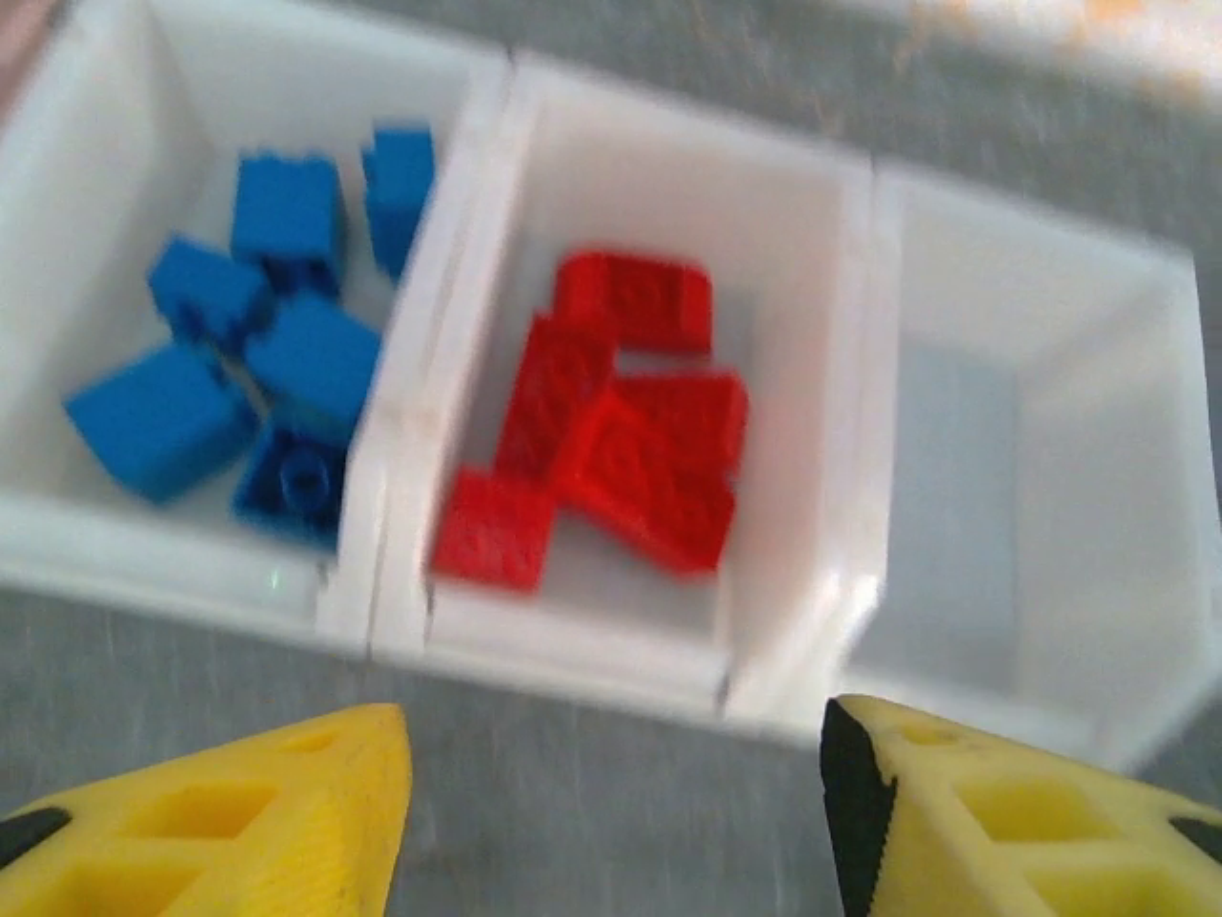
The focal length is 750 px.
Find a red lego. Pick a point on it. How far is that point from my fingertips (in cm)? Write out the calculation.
Where the fingertips would meet: pixel (611, 738), depth ≈ 9.4 cm
Red lego: pixel (655, 300), depth ≈ 27.5 cm
Ahead = object depth - fingertip depth = 27.5 - 9.4 = 18.1 cm
Right of the fingertips ≈ 1.9 cm
Down from the fingertips ≈ -9.3 cm
Distance = √(ahead² + right² + down²) = √(18.1² + 1.9² + (-9.3)²) = 20.4 cm
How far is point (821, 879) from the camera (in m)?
0.25
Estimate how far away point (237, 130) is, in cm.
26.4
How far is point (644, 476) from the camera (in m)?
0.24
